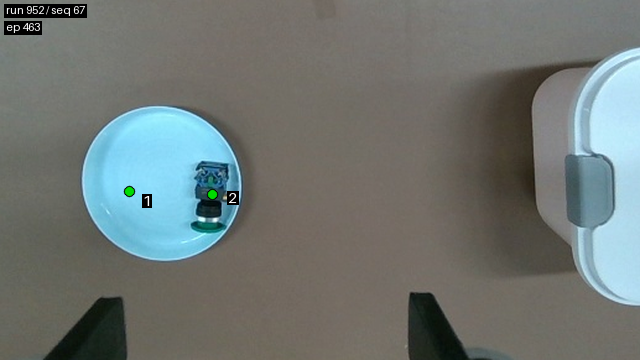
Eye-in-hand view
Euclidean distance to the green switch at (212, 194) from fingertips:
387 mm
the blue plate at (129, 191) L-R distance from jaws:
left: 192 mm
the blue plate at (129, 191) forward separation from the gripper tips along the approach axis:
399 mm
